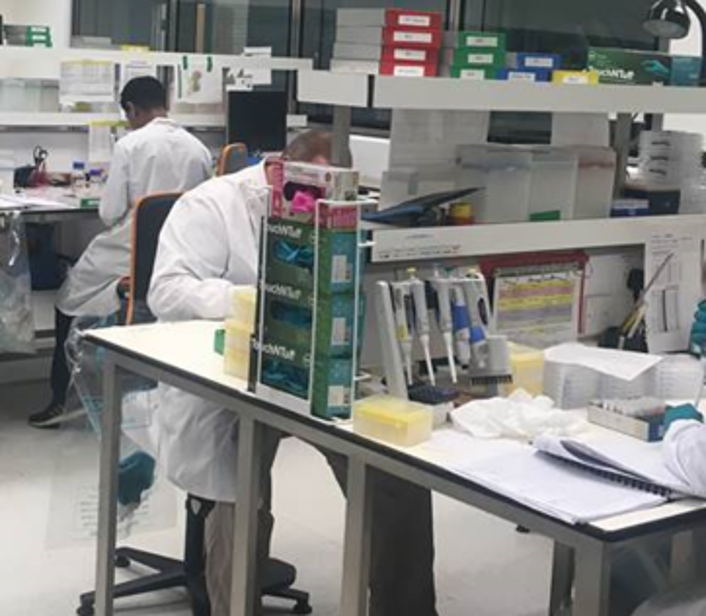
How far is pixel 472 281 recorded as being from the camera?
7.51ft

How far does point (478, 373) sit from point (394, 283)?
0.25 metres

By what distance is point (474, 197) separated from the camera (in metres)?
2.46

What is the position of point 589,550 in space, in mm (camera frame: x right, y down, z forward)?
(309, 317, 1735)

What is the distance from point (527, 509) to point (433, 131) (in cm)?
90

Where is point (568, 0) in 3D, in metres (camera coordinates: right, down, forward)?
(0.97, -1.39, 5.91)

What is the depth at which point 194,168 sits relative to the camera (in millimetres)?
4462

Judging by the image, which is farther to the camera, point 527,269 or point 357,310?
point 527,269

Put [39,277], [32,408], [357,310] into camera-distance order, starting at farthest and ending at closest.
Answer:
[39,277]
[32,408]
[357,310]

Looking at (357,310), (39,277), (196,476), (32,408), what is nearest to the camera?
(357,310)

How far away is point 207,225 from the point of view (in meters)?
2.84

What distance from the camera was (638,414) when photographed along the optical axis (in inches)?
85.7

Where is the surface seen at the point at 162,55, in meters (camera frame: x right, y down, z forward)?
(-0.80, -1.07, 5.44)

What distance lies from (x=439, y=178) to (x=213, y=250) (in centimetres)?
62

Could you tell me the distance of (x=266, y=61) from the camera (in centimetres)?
574

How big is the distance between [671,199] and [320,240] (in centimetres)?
106

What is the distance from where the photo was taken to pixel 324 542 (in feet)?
11.6

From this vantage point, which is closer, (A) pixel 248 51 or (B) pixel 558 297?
(B) pixel 558 297

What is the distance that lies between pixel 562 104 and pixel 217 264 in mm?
899

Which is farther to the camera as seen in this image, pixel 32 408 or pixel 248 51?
pixel 248 51

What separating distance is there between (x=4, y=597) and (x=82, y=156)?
273cm

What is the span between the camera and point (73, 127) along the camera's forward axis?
5.36 meters

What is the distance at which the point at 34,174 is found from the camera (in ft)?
16.9
